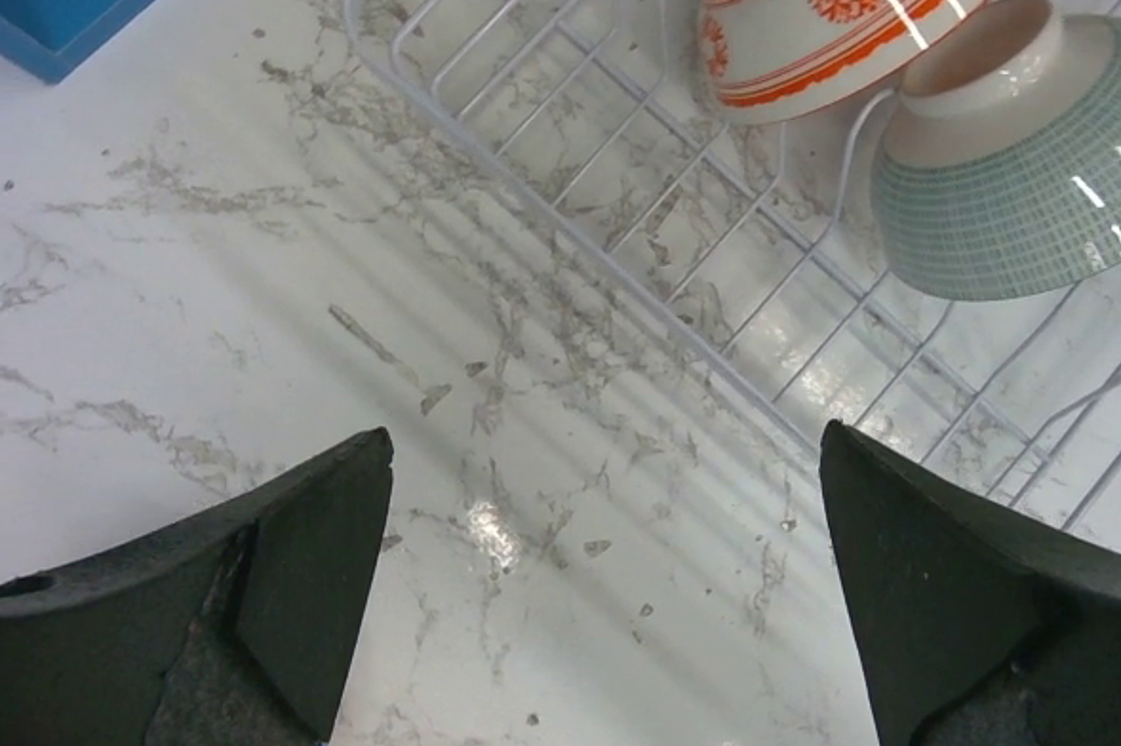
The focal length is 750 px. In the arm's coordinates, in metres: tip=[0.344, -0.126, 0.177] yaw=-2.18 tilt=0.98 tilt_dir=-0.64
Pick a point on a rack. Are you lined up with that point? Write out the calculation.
Rack: at (539, 39)
Going straight down, the gripper lands at: (592, 433)
Offset right in the image: about -0.023 m
Offset up in the image: about 0.168 m
Image right, in the arm's axes = (cos(yaw), sin(yaw)) = (cos(-2.18), sin(-2.18)) = (-0.572, -0.820)
Image up, in the arm's axes = (-sin(yaw), cos(yaw)) = (0.820, -0.572)
Move = offset right * image right + offset up * image up = -0.023 * (-0.572, -0.820) + 0.168 * (0.820, -0.572) = (0.151, -0.077) m
Goal = tip + move = (0.344, -0.126) + (0.151, -0.077) = (0.495, -0.203) m
Distance to move = sqrt(0.151^2 + (-0.077)^2) = 0.169 m
Lined up (within 0.02 m)? 0.169 >= 0.02, so no
